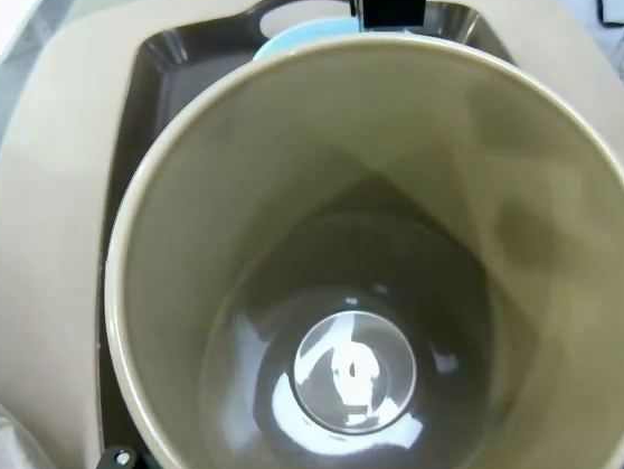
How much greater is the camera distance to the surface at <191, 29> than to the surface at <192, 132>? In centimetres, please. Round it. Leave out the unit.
23
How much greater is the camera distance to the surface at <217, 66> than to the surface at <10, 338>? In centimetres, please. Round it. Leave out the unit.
9
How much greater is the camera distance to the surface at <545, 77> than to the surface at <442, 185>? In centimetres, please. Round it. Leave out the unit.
20
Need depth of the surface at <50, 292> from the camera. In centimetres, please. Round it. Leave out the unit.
22
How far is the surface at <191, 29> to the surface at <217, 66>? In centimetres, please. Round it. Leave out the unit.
4
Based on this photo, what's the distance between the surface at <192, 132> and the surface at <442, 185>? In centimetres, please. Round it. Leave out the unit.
6
